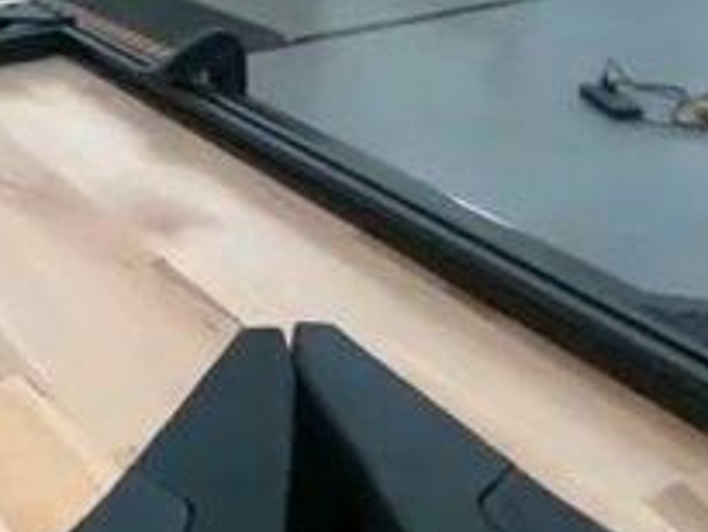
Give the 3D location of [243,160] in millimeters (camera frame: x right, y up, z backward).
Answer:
(-65, 60, -636)

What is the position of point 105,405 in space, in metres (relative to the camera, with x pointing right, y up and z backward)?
(-0.093, -0.052, -0.412)

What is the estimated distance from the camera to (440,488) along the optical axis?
75 mm

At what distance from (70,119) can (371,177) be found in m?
0.219

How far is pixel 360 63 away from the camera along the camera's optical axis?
13.521ft

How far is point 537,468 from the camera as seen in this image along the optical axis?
402 mm

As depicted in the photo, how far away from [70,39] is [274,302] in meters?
0.393

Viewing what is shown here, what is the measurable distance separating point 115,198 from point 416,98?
326.3 centimetres

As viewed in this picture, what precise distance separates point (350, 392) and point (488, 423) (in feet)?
1.112

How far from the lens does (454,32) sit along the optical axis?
4.488 meters

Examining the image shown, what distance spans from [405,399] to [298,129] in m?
0.574

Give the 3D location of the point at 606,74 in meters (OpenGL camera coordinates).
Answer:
(0.856, 0.673, -4.024)

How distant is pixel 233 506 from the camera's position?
69 millimetres

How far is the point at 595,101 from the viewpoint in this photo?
3.779m

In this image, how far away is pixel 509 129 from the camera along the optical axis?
3547 millimetres

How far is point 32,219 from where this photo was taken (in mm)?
553

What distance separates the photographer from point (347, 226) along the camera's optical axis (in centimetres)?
56.7

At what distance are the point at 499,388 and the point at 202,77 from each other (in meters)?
0.349
